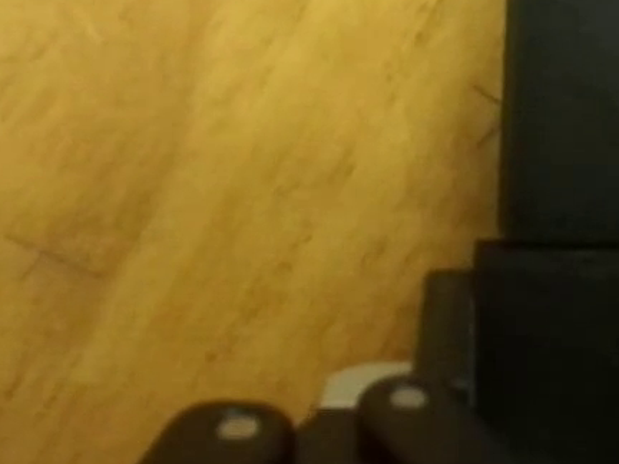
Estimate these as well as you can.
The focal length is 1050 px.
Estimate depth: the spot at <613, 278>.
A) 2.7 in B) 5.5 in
B
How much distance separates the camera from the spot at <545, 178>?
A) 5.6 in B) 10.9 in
A
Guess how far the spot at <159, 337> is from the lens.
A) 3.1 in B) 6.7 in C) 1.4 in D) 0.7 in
B
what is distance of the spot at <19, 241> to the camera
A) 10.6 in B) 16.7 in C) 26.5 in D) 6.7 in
D
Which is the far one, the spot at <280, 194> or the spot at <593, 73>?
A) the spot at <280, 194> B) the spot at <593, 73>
A
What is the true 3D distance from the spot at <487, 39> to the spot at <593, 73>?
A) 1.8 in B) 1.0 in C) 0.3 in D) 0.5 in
B
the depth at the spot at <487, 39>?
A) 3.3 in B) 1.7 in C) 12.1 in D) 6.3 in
D
